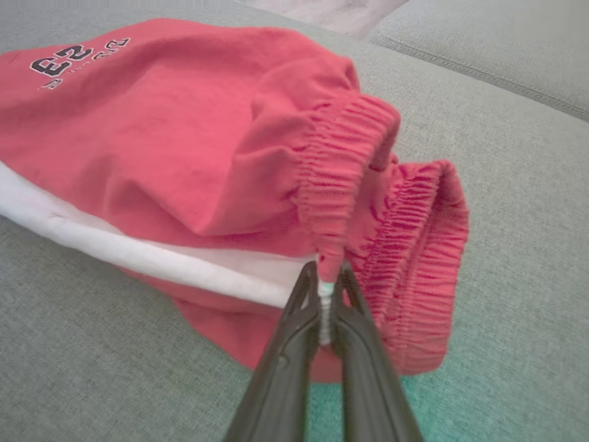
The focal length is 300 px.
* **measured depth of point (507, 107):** 10.3 in
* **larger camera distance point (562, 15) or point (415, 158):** point (562, 15)
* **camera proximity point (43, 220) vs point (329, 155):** point (329, 155)
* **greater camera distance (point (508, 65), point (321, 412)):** point (508, 65)
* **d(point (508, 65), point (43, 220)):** 22.4 in
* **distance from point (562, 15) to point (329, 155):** 33.7 in
